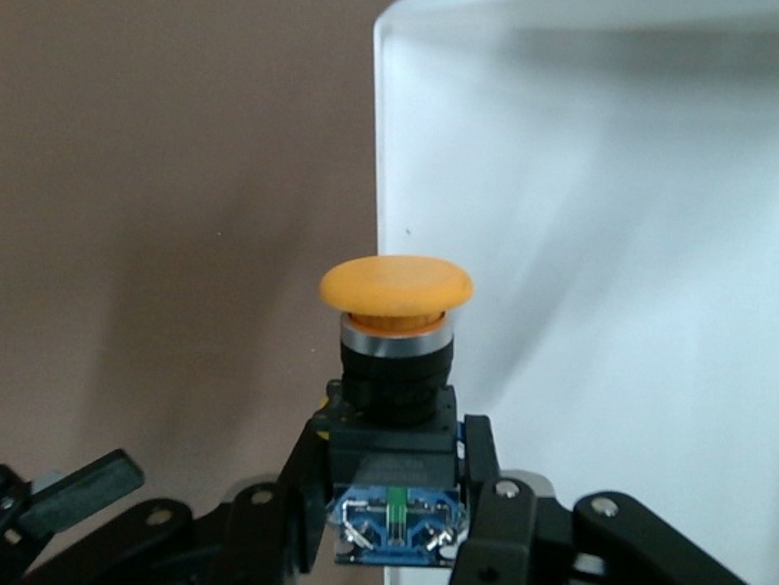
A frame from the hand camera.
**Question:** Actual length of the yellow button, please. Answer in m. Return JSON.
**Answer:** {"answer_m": 0.037}

